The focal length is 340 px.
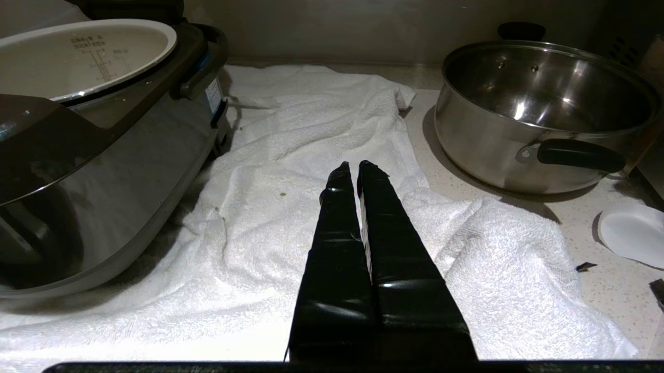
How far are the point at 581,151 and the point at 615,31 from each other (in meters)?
0.31

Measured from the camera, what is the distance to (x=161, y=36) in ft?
1.25

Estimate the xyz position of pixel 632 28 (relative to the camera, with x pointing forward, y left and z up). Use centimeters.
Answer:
(44.2, -39.6, 21.2)

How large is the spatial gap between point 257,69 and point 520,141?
45.7 cm

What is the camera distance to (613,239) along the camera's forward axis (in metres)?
0.36

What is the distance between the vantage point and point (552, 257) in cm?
29.8

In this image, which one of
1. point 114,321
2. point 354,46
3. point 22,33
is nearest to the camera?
point 114,321

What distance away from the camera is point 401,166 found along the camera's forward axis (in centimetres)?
42.9

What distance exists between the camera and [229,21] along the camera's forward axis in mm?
607

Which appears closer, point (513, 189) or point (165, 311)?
point (165, 311)

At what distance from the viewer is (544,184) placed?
371 mm

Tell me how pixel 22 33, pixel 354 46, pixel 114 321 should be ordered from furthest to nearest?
pixel 354 46 → pixel 22 33 → pixel 114 321

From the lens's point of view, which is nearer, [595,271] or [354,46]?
[595,271]

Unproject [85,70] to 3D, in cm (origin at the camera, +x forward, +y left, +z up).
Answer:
(42.0, 31.3, 15.0)

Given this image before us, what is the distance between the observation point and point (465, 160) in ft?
1.33

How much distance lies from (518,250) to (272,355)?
0.757ft

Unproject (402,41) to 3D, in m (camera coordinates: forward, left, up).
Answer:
(0.610, -0.126, 0.268)

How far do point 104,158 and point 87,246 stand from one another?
0.233 feet

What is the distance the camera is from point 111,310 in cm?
30.2

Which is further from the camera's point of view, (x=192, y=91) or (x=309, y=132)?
(x=309, y=132)

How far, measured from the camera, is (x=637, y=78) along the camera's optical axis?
40.3cm

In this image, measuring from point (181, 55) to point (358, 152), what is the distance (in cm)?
23.5

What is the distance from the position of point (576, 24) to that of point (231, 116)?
57.7 centimetres
